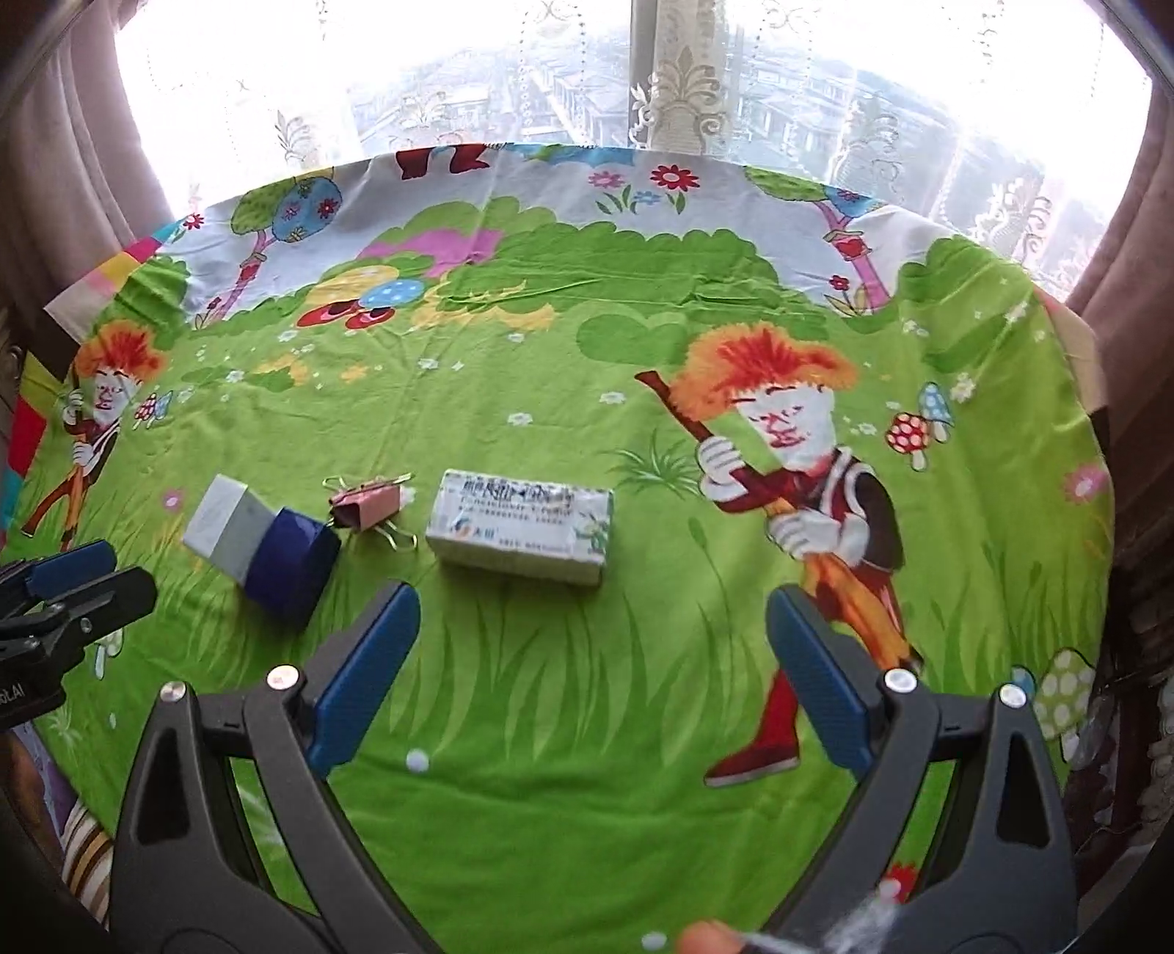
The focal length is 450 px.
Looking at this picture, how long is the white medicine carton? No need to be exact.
3 in
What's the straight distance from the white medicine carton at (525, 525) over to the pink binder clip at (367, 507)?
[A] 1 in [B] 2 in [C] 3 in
C
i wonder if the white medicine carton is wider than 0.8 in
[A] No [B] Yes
B
